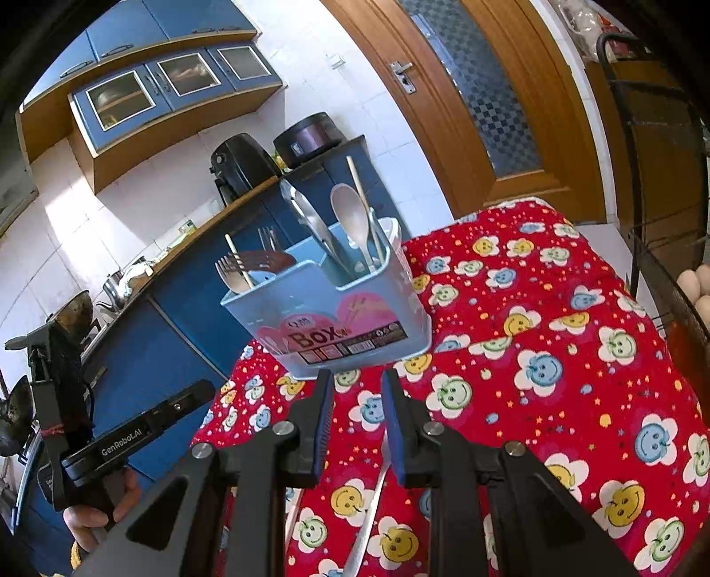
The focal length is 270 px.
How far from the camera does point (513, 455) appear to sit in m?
0.06

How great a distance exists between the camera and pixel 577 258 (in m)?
0.22

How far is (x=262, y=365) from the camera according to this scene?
0.42 m

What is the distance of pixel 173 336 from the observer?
1.891 ft

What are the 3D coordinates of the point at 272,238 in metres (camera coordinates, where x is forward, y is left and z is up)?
(0.279, 0.090, 0.076)

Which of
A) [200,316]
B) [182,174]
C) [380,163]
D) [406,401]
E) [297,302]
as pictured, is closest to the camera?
[406,401]

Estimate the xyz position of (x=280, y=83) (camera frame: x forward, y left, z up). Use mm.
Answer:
(1099, 427, 1270)

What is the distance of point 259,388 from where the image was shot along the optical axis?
34.5 cm

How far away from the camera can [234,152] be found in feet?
2.91

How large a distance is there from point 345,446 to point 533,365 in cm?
17.0

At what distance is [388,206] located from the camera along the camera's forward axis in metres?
1.41

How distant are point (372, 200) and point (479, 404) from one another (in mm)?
1274

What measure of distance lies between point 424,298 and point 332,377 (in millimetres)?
243

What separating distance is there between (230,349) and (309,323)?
54.6 cm

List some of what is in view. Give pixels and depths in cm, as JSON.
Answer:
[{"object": "pale slim handle", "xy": [373, 502], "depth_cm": 16.5}]

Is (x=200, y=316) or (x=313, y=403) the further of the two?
(x=200, y=316)

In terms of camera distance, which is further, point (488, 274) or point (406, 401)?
point (488, 274)

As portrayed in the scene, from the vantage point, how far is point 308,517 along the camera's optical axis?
173 millimetres
